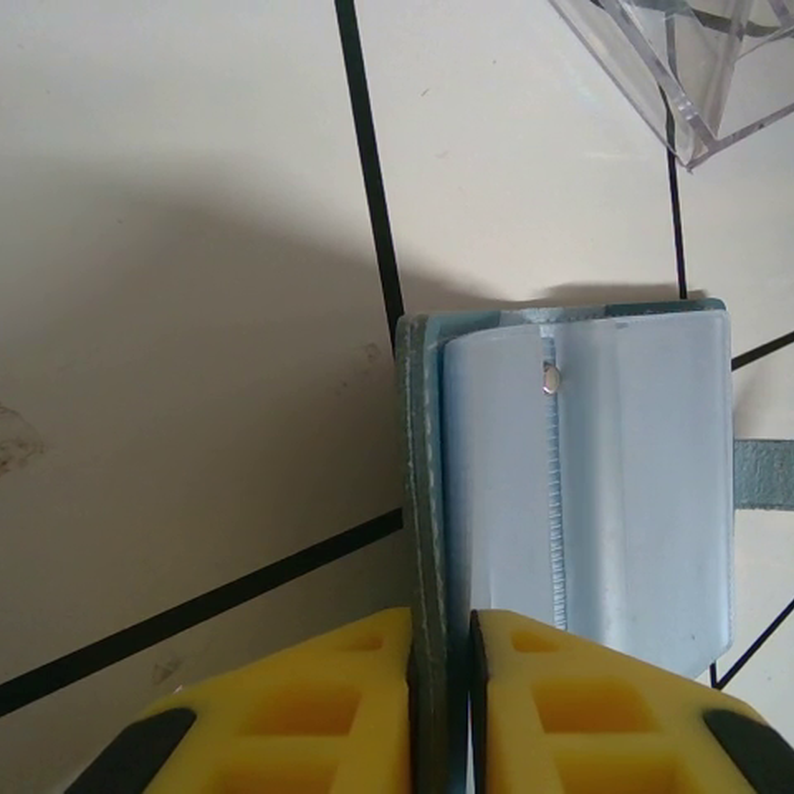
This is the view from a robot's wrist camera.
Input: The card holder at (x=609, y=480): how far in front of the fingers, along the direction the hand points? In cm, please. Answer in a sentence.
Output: Depth-wise, along the approach, the card holder at (x=609, y=480) lies in front of the fingers by 4.5 centimeters.
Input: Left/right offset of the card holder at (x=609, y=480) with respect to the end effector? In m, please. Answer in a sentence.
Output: The side offset from the fingertips to the card holder at (x=609, y=480) works out to 0.033 meters to the right.
